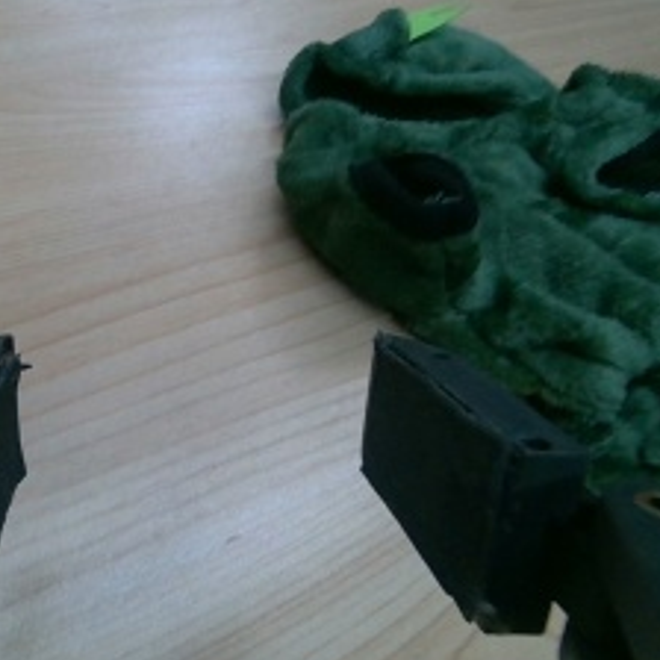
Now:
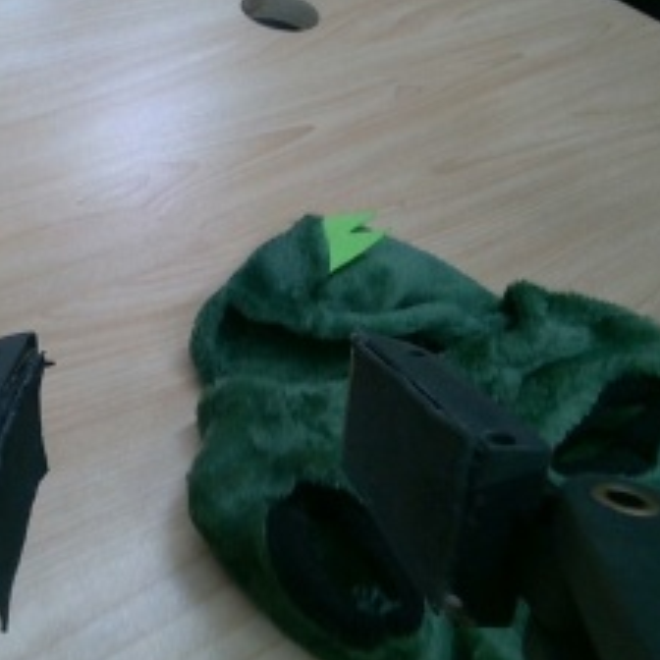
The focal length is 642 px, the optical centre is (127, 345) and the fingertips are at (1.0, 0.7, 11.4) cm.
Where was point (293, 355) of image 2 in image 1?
[369, 111]
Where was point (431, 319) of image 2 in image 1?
[499, 82]
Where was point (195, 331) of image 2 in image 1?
[285, 79]
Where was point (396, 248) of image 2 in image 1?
[471, 35]
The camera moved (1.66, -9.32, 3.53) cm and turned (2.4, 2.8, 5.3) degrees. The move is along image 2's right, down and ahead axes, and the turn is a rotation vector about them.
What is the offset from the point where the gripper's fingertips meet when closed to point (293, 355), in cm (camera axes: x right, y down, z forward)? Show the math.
Match in image 1: (369, 111)
Lens distortion: small
Without the rotation = (369, 111) rotated by (-2.4, -2.8, -5.3) degrees = (310, 125)
Shift in y = 125 - 355 = -230 px
Pixels from centre = 125 - 345 = -220 px
Depth = (focal length * move down - pixels from centre * move ahead) / shift = (642 * (-9.32) - (-220) * 3.53) / (-230) = (-5983.44 - (-776.6)) / (-230) = -5206.84 / (-230) = 22.6 cm
Right of the camera = (x - centre x) * depth / focal length = (293 - 127) * 22.6 / 642 = 5.8 cm
Down from the camera = (y - centre y) * depth / focal length = (355 - 345) * 22.6 / 642 = 0.4 cm
Offset = (right, down, depth) - fingertips = (5.8, 0.4, 22.6) - (1.0, 0.7, 11.4) = (4.8, -0.3, 11.2) cm
Between the fingers? no
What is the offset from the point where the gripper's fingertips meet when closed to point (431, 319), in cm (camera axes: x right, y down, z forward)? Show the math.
Match in image 1: (499, 82)
Lens distortion: small
Without the rotation = (499, 82) rotated by (-2.4, -2.8, -5.3) degrees = (429, 89)
Shift in y = 89 - 319 = -230 px
Pixels from centre = 89 - 345 = -256 px
Depth = (focal length * move down - pixels from centre * move ahead) / shift = (642 * (-9.32) - (-256) * 3.53) / (-230) = (-5983.44 - (-903.68)) / (-230) = -5079.76 / (-230) = 22.1 cm
Right of the camera = (x - centre x) * depth / focal length = (431 - 127) * 22.1 / 642 = 10.5 cm
Down from the camera = (y - centre y) * depth / focal length = (319 - 345) * 22.1 / 642 = -0.9 cm
Offset = (right, down, depth) - fingertips = (10.5, -0.9, 22.1) - (1.0, 0.7, 11.4) = (9.5, -1.6, 10.7) cm
Between the fingers? no
